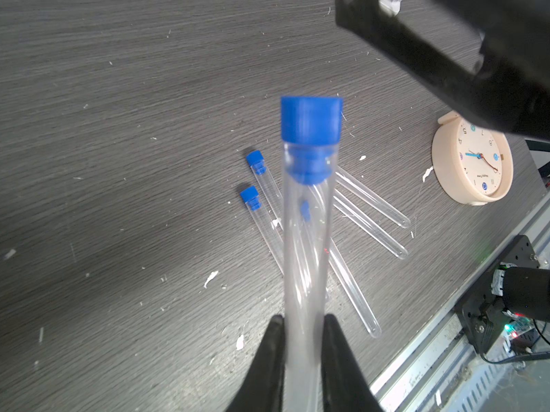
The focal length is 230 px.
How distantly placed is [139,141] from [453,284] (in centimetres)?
39.7

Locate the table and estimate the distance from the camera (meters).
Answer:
(106, 179), 0.200 meters

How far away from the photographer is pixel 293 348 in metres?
0.083

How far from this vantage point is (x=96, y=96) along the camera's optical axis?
20.6 cm

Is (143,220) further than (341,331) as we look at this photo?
Yes

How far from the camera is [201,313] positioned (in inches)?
8.12

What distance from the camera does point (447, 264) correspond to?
29.3 cm

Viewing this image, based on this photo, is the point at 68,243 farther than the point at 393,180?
No

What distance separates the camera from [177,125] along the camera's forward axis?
22.0 centimetres

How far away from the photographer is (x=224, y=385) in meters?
0.204

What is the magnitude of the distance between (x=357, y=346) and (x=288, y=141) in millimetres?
252

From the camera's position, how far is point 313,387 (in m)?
0.086

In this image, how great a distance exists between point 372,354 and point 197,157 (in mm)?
265

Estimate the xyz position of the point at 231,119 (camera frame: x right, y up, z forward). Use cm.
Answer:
(-4.2, 8.2, 23.5)

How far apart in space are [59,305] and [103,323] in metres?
0.030

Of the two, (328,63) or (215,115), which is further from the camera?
(328,63)

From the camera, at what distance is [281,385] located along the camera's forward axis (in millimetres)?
73

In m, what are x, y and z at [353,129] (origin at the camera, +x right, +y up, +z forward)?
(0.100, 0.090, 0.278)
